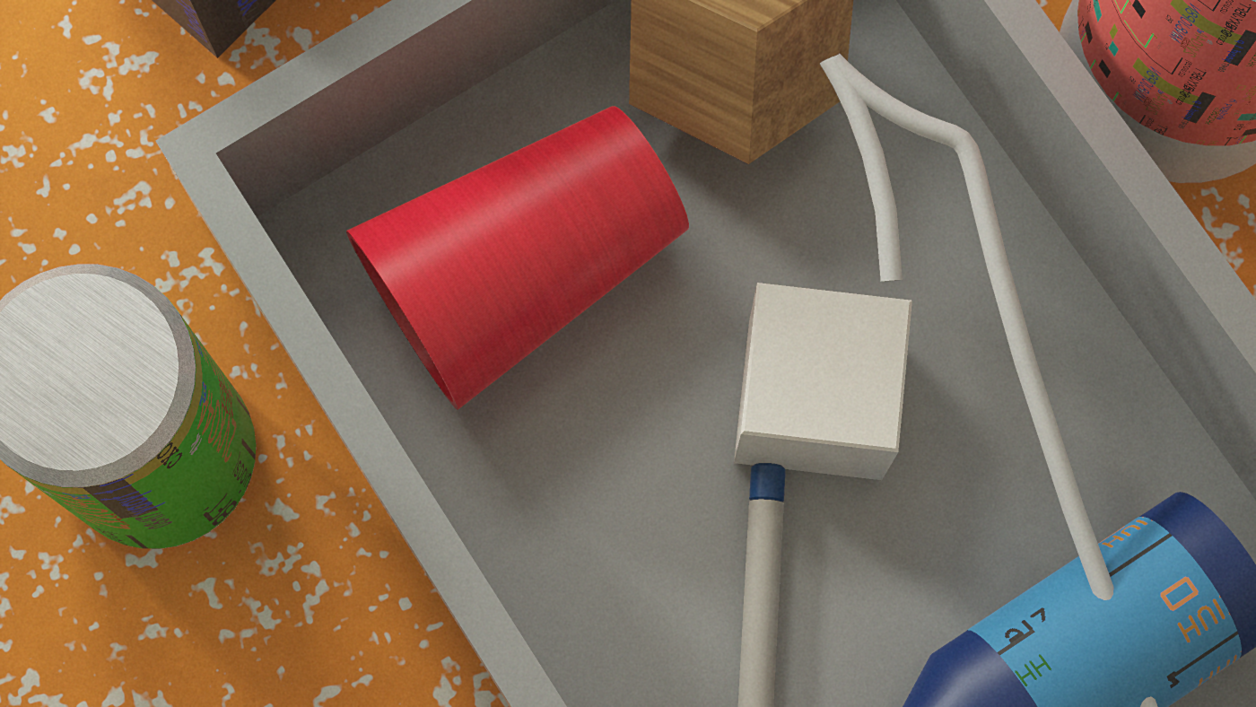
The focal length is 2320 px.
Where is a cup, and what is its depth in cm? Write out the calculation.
Location: (519, 248)
Endpoints: (482, 167), (575, 317)
Span in the image = √((575 - 482)² + (317 - 167)²) = 176 px
Actual span ≈ 5.7 cm
Distance = focal length · actual span / span in the image = 2320 · 5.7 / 176 = 75.1 cm
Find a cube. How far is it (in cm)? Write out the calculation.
Location: (824, 381)
Endpoints: (744, 372), (903, 391)
Span in the image = √((903 - 744)² + (391 - 372)²) = 160 px
Actual span ≈ 5.1 cm
Distance = focal length · actual span / span in the image = 2320 · 5.1 / 160 = 74.0 cm
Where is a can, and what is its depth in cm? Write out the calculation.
Location: (119, 407)
Endpoints: (22, 476), (201, 344)
Span in the image = √((201 - 22)² + (476 - 344)²) = 222 px
Actual span ≈ 6.3 cm
Distance = focal length · actual span / span in the image = 2320 · 6.3 / 222 = 65.8 cm
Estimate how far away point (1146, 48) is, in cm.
72.1
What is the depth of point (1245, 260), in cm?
79.8
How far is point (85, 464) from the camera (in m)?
0.656
